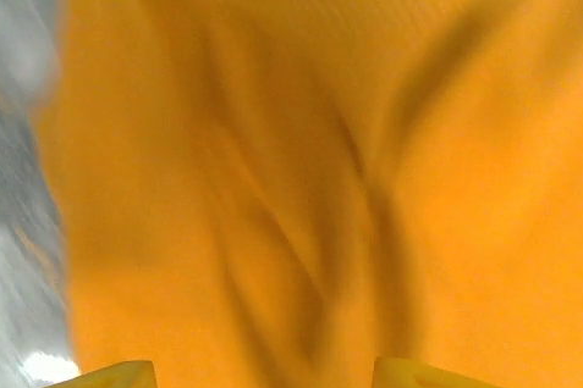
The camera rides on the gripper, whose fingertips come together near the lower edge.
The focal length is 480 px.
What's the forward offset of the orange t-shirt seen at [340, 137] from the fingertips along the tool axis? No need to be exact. Roughly 0.06 meters
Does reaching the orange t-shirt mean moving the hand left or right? Right
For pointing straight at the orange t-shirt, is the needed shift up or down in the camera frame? Up
